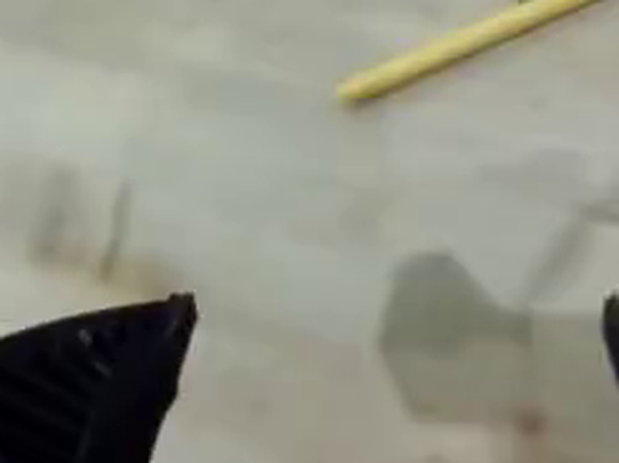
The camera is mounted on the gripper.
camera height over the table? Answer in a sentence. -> It's 0.361 metres up.
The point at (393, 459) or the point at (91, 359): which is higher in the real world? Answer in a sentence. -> The point at (91, 359) is higher.
